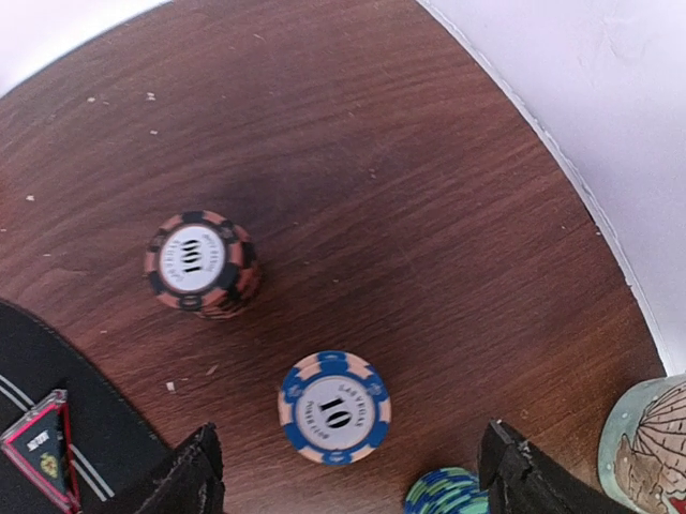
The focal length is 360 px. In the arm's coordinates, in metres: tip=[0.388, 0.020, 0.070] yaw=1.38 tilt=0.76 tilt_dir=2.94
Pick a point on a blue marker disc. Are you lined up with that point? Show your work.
Blue marker disc: pixel (334, 402)
Where the gripper would land, going straight down: (353, 434)
Offset right in the picture ≈ -0.006 m
Offset up in the picture ≈ 0.012 m
Picture right, in the arm's axes = (cos(yaw), sin(yaw)) = (cos(1.38), sin(1.38)) = (0.190, 0.982)
Picture up, in the arm's axes = (-sin(yaw), cos(yaw)) = (-0.982, 0.190)
Move = offset right × picture right + offset up × picture up = -0.006 × (0.190, 0.982) + 0.012 × (-0.982, 0.190) = (-0.013, -0.004) m
Target = tip + move = (0.388, 0.020) + (-0.013, -0.004) = (0.375, 0.016) m
Length of the move = √((-0.013)² + (-0.004)²) = 0.014 m
Lined up (within 0.02 m)? 0.014 < 0.02, so yes
